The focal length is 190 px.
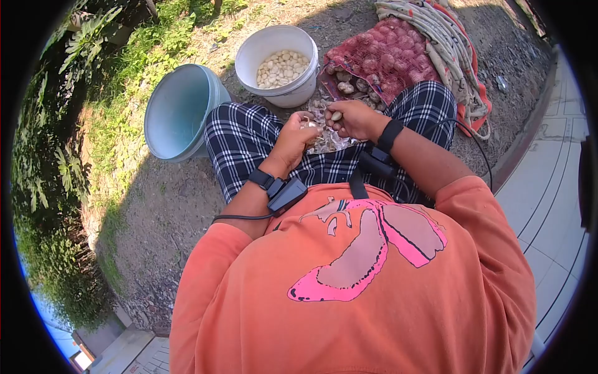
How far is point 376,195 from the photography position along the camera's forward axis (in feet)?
0.990

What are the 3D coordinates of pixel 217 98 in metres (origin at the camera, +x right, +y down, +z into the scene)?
(-0.226, -0.229, 0.439)

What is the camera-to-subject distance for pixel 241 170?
35.3 cm

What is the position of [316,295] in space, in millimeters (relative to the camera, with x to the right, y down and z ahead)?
(12, 95, 146)

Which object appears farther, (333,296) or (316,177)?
(316,177)

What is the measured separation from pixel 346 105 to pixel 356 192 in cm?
15.9

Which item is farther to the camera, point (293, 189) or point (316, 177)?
point (316, 177)

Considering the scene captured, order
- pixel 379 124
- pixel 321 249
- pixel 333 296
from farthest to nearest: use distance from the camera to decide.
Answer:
pixel 379 124 > pixel 321 249 > pixel 333 296

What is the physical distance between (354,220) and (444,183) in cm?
16.5

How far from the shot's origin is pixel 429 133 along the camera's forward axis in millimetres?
294

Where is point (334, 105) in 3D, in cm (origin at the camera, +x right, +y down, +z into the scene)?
(6.0, -15.2, 34.4)

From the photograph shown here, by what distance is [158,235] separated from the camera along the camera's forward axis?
90.2cm

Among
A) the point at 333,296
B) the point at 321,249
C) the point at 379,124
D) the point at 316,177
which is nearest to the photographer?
the point at 333,296

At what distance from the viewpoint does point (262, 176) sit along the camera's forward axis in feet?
1.033

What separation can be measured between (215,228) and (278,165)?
14.9cm

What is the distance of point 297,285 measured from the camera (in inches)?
6.03

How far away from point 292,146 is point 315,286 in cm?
23.0

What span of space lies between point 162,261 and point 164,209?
0.373 meters

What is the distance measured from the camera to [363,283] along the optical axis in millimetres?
165

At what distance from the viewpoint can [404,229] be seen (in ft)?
0.574

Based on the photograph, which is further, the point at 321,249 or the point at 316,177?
the point at 316,177

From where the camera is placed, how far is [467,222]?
17.5cm

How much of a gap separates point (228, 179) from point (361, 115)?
0.276 meters
